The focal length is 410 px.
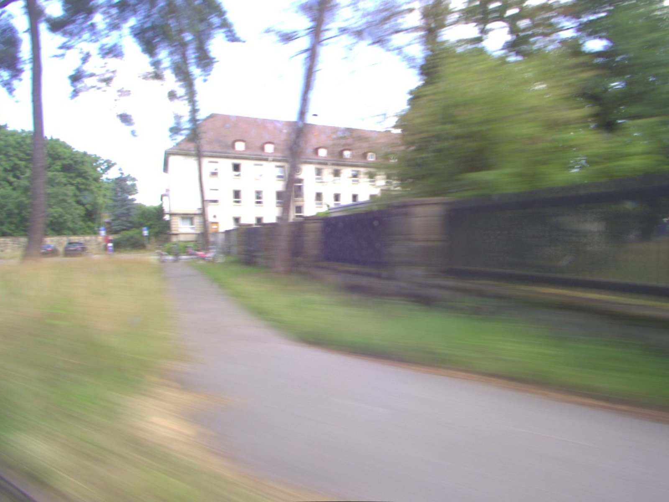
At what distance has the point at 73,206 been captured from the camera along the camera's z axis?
60944 millimetres

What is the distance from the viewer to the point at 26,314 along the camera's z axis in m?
4.60

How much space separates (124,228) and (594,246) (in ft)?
195

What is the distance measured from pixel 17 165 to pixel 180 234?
34.4 m

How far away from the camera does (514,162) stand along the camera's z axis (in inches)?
422

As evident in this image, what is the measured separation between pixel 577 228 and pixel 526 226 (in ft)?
2.66

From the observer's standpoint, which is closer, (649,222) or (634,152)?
(649,222)

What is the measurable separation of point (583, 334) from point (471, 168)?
6485mm

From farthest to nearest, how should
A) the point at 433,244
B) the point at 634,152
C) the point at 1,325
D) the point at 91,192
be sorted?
1. the point at 91,192
2. the point at 634,152
3. the point at 433,244
4. the point at 1,325

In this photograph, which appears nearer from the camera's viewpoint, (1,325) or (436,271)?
(1,325)

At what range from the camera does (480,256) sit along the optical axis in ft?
21.5

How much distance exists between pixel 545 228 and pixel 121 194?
59.3 m

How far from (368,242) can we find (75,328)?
6.89 m

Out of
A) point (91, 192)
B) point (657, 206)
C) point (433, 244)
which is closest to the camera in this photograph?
point (657, 206)

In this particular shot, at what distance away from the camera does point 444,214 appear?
741 cm

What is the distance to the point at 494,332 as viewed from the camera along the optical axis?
16.6ft

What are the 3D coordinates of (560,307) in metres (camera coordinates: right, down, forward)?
(2.72, 0.65, 4.87)

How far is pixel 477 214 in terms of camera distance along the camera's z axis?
6.67 metres

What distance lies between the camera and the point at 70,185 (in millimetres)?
62523

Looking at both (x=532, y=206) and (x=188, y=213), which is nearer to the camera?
(x=532, y=206)

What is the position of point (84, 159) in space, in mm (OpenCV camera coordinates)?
(-46179, -16193, 77038)

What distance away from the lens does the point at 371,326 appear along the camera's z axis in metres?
5.72

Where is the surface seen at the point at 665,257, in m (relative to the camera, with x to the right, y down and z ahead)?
(3.39, 0.07, 4.14)
